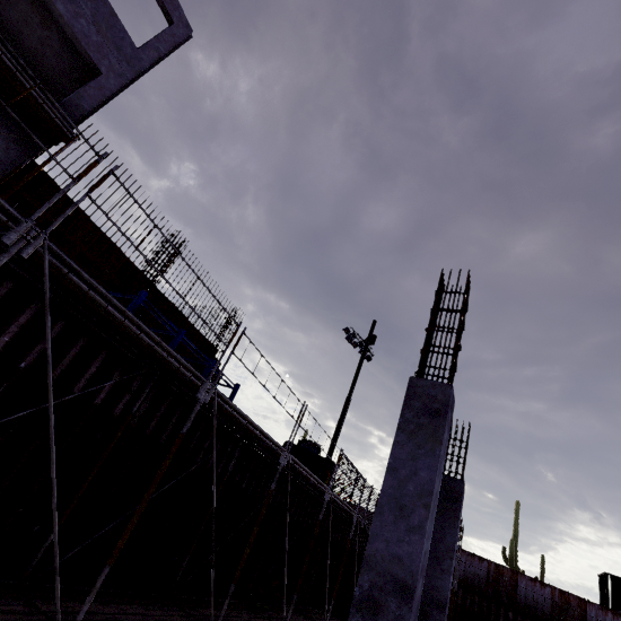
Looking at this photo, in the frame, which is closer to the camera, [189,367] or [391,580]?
[391,580]

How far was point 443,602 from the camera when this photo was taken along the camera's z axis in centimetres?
775

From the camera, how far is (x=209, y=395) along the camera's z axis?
7.02 m

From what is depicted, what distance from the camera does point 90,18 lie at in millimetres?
10188

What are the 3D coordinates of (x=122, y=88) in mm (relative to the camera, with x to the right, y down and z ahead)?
(-6203, -7341, 11427)

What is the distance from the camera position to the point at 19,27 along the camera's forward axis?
10.9m

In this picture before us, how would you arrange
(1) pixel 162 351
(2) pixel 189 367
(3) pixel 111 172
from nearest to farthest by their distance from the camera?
(3) pixel 111 172, (1) pixel 162 351, (2) pixel 189 367

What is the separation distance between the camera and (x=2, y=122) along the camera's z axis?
28.7ft

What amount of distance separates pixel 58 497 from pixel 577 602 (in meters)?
34.6

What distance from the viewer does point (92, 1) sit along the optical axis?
10151 millimetres

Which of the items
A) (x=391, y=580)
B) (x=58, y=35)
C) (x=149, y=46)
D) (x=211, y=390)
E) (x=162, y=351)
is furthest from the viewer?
(x=149, y=46)

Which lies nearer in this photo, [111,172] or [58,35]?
[111,172]

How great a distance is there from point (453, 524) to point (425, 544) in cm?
501

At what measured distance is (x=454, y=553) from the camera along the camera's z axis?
26.9 feet

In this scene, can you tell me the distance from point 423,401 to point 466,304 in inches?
81.6

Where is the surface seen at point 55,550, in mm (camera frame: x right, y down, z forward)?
(-3340, 3136, 4785)

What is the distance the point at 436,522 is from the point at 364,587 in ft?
17.2

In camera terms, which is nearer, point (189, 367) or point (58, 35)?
point (189, 367)

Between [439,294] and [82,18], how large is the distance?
12.7m

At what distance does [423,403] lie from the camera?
5.19 metres

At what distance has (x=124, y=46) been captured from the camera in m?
11.2

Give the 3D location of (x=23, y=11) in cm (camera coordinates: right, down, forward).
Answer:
(-883, -919, 1044)

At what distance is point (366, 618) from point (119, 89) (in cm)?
1453
